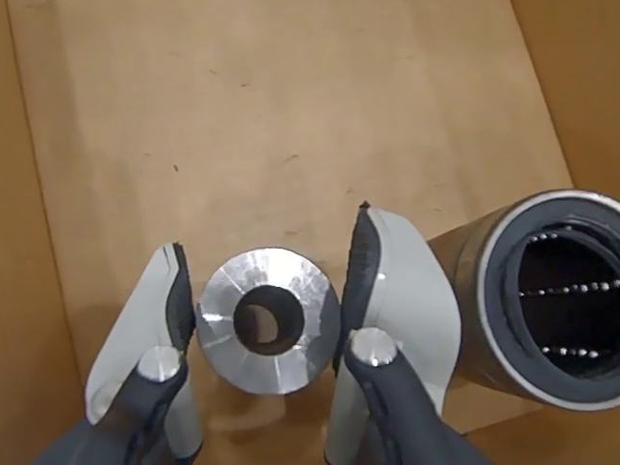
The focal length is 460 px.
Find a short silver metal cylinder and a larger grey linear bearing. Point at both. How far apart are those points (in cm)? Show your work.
Short silver metal cylinder: pixel (300, 353), depth ≈ 11.1 cm
Larger grey linear bearing: pixel (582, 306), depth ≈ 11.5 cm
Difference across the image ≈ 7.4 cm
Depth difference = 11.5 - 11.1 = 0.4 cm
Straight-line distance = √(difference across the image² + depth difference²) = √(7.4² + 0.4²) = 7.4 cm
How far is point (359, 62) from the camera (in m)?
0.181
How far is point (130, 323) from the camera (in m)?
0.100
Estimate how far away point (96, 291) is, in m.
0.164
